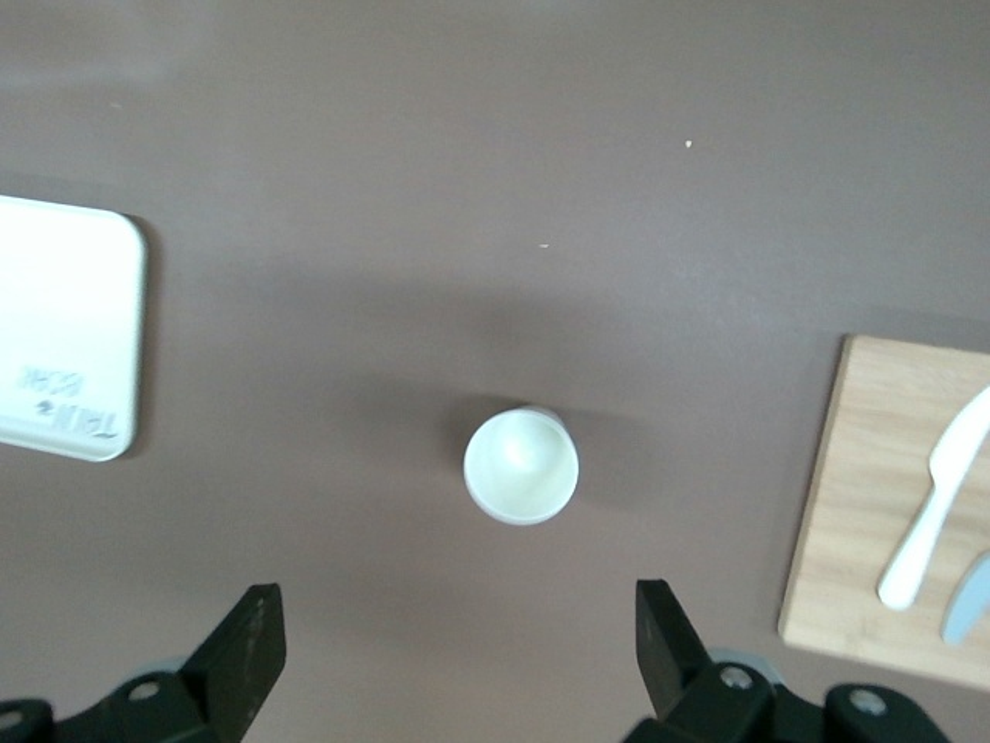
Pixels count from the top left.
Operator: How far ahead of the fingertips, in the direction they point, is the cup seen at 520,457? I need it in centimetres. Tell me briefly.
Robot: About 27 centimeters, forward only.
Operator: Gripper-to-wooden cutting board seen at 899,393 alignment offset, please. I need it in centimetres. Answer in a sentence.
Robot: Move the gripper 30 centimeters right and 2 centimeters up.
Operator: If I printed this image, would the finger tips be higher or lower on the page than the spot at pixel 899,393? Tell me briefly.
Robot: The finger tips are lower in the image.
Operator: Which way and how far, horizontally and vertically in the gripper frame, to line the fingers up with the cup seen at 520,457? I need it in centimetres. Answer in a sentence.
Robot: The sideways and vertical offset from the gripper's axis to the cup seen at 520,457 is 3 centimeters right and 3 centimeters down.
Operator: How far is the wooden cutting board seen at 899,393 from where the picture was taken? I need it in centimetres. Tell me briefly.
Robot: Depth: 42 centimeters.
